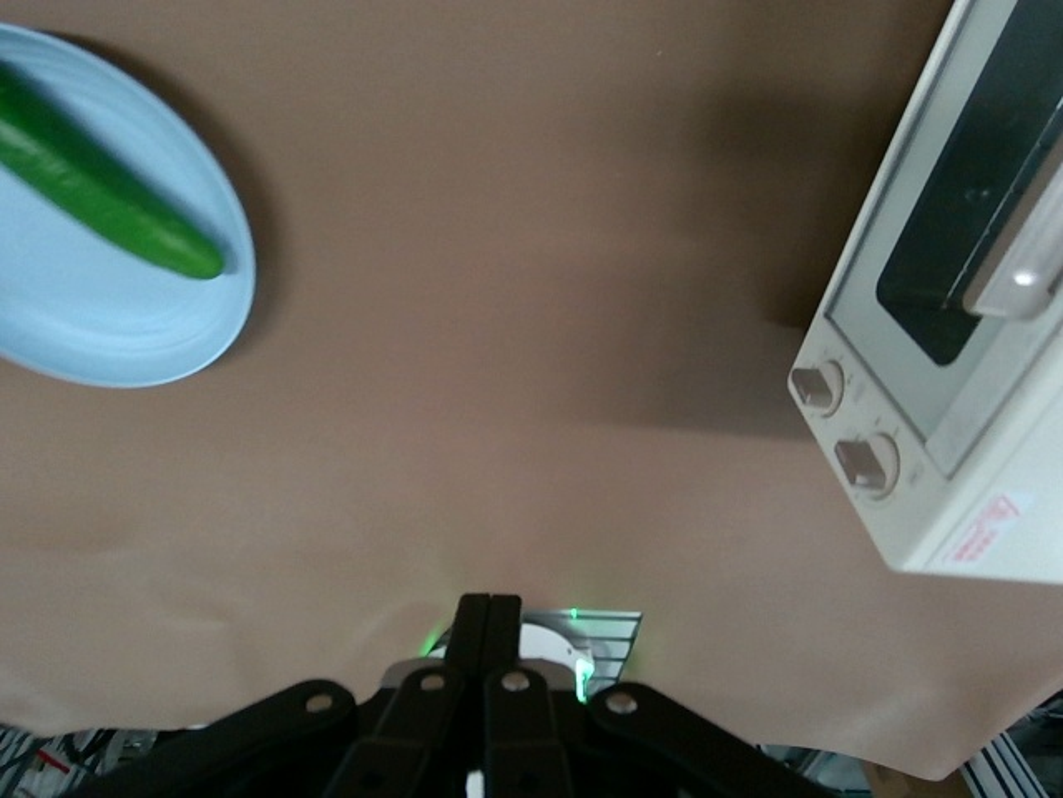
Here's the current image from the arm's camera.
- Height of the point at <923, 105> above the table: 3.7 centimetres
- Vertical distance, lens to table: 41.1 centimetres
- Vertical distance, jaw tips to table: 31.7 centimetres
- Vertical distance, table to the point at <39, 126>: 3.2 centimetres
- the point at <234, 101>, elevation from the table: 0.0 centimetres
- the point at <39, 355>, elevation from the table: 2.1 centimetres
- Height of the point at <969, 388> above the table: 18.1 centimetres
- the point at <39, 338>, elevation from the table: 1.6 centimetres
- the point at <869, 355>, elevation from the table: 10.2 centimetres
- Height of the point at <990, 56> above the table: 6.0 centimetres
